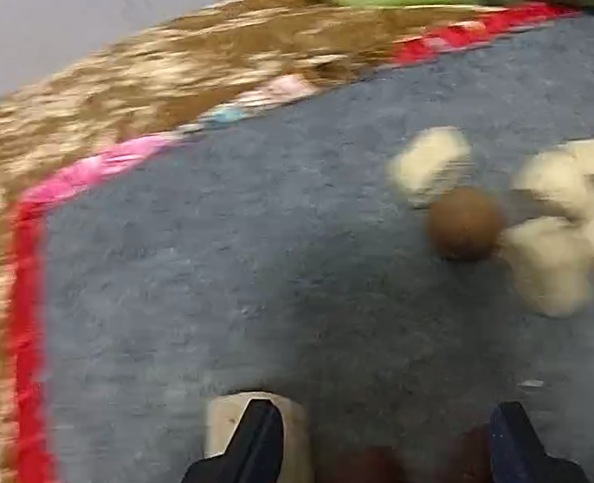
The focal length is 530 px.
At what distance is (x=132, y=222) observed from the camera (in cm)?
19.5

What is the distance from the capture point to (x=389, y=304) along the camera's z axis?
0.525ft

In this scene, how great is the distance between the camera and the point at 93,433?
0.489 feet

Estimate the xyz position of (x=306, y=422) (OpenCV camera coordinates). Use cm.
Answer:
(0.2, 4.9, 14.0)

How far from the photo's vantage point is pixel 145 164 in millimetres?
211

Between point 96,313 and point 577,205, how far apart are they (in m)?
0.16

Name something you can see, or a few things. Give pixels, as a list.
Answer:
- pale cube (296, 461)

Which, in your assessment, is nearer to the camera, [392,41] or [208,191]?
[208,191]

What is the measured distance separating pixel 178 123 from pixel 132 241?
63mm

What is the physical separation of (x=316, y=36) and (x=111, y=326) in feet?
0.55

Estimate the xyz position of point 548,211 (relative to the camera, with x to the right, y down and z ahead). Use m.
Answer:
(0.079, -0.010, 0.157)

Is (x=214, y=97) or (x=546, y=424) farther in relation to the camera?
(x=214, y=97)

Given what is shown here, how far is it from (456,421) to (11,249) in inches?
7.29

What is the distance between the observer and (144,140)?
22.0 centimetres

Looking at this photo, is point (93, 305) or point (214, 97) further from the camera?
point (214, 97)

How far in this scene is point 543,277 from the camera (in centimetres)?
13.6

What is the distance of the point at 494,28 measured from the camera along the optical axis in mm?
217

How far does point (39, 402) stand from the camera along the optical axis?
15.9 cm
